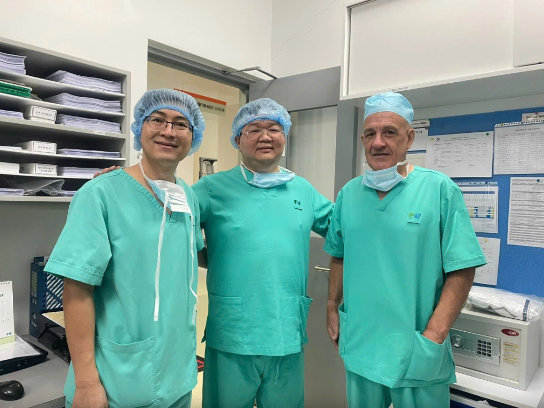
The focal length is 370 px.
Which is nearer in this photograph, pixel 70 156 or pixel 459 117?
pixel 70 156

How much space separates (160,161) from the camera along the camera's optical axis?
46.6 inches

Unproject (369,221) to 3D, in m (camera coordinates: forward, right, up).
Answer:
(1.37, 0.36, -0.06)

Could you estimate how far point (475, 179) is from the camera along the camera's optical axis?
178cm

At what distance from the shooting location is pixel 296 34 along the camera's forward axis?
8.43 feet

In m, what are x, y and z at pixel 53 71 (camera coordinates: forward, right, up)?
(1.54, -0.90, 0.54)

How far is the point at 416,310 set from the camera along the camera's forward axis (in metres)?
1.27

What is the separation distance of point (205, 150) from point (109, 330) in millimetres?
3718

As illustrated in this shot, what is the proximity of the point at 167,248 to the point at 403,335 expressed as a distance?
2.71 ft

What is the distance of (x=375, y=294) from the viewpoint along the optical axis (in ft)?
4.31

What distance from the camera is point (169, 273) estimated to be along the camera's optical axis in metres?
1.15

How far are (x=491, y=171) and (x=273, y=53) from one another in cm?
170

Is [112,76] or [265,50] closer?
[112,76]

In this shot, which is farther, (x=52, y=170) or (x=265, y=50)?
(x=265, y=50)

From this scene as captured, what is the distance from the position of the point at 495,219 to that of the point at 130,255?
5.17 ft

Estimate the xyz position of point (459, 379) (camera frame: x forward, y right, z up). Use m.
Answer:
(1.39, 0.70, -0.66)

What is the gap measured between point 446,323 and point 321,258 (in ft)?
3.36

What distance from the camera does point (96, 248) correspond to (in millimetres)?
1027

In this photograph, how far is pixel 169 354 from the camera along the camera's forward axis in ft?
3.73

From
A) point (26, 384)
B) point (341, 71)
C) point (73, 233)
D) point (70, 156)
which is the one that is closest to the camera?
point (73, 233)

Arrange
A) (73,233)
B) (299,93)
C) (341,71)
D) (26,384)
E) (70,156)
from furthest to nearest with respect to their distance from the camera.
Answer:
(299,93) > (341,71) > (70,156) > (26,384) > (73,233)

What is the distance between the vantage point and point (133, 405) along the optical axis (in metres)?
1.06

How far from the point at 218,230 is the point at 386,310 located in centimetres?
71
